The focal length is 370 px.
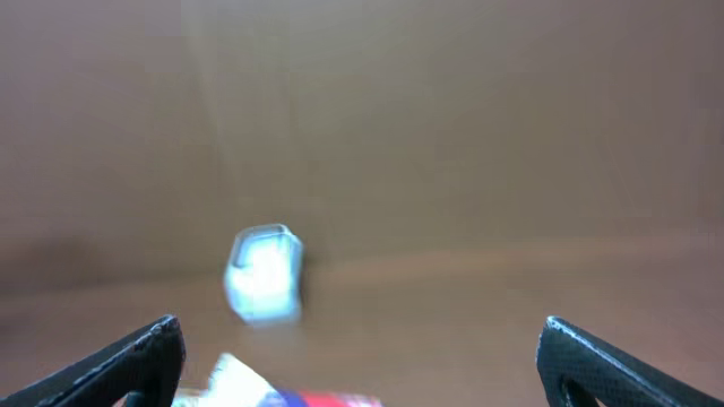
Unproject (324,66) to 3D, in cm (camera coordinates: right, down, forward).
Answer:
(-5.6, -22.0, 59.2)

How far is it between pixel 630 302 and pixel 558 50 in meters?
0.362

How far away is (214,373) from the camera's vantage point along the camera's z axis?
17.96 inches

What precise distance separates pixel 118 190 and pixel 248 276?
364 millimetres

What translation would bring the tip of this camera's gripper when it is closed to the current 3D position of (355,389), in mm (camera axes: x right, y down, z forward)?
(-3, 165, 294)

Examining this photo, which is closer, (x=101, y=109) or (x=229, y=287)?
(x=229, y=287)

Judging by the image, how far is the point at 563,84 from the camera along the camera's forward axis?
551 mm

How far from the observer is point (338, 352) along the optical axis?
455 mm

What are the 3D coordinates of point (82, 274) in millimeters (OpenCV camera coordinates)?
(-594, 155, 780)

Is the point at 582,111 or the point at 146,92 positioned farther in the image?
the point at 146,92

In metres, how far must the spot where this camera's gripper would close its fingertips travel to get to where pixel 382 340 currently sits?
0.393

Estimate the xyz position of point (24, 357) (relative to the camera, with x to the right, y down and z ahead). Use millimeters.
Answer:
(-534, 249, 582)

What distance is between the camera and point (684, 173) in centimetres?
56.3

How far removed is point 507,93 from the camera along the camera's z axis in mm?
566

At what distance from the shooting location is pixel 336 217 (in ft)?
2.179

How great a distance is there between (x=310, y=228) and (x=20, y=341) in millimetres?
540

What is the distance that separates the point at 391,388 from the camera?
0.382m

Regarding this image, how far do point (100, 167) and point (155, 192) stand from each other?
0.118 m

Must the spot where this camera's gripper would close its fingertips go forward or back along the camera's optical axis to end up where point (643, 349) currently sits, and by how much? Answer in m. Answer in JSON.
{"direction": "forward", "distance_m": 0.274}

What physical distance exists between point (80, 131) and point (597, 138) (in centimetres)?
89.9

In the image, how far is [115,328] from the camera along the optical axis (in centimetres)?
61.8

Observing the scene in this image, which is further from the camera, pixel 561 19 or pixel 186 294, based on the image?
pixel 186 294

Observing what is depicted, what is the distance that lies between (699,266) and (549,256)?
18.1 cm

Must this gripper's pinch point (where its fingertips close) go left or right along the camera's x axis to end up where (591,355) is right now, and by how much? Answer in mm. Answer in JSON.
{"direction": "right", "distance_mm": 47}

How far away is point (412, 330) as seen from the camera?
1.536 ft

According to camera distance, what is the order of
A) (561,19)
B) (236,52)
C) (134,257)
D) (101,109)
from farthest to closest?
1. (134,257)
2. (101,109)
3. (236,52)
4. (561,19)

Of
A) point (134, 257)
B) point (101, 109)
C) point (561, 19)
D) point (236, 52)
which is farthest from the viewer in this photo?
point (134, 257)
